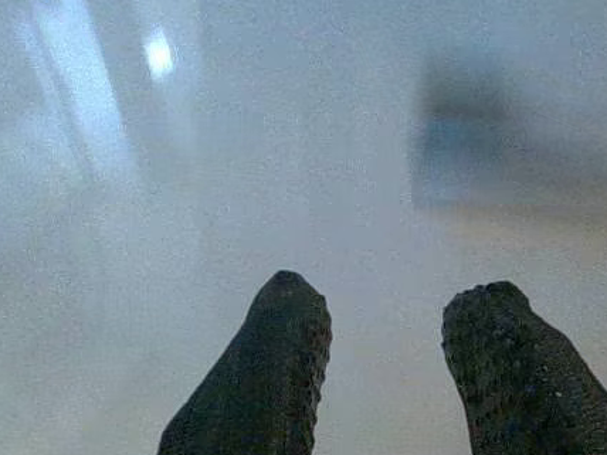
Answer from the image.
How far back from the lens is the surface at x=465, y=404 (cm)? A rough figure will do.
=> 9 centimetres
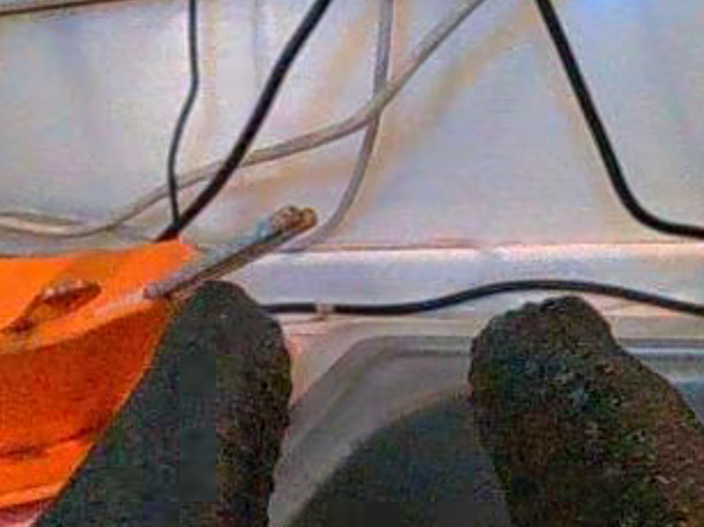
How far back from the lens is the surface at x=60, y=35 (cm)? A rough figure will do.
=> 57 centimetres
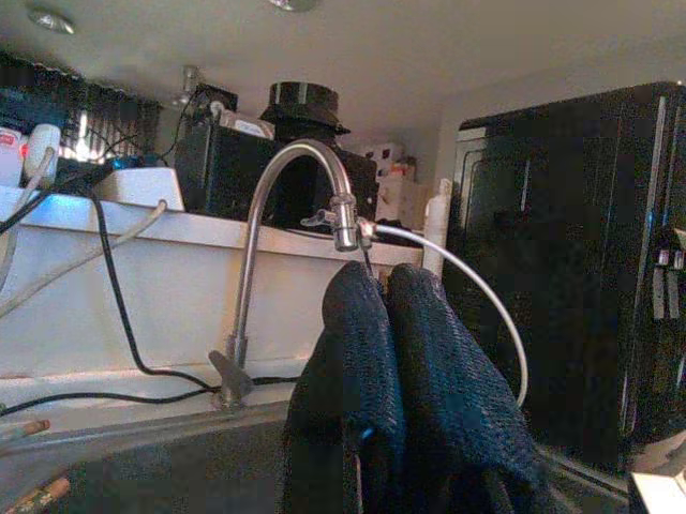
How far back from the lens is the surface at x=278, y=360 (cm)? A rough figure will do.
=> 66 centimetres
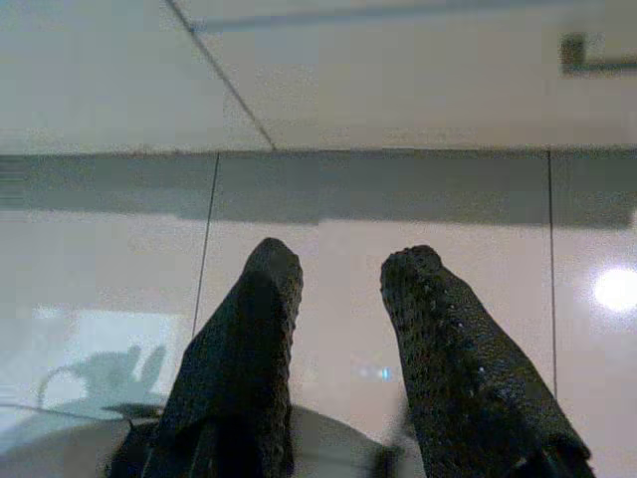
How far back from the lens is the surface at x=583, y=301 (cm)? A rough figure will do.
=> 57 centimetres
